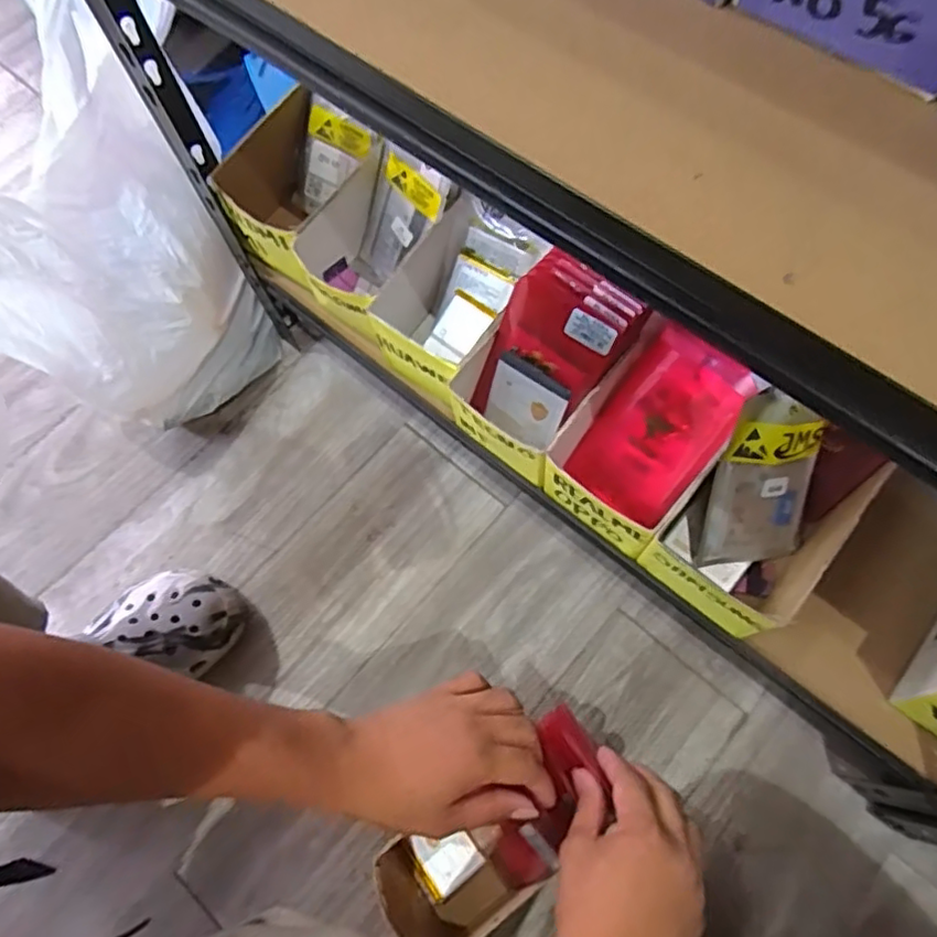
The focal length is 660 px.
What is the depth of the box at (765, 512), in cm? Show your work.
Opposite edges: (837, 428), (704, 616)
Real size ≈ 16.9 cm
Apparent size = √((837 - 704)² + (616 - 428)²) = 230 px
Depth = focal length · real size / apparent size = 660 · 16.9 / 230 = 48.5 cm
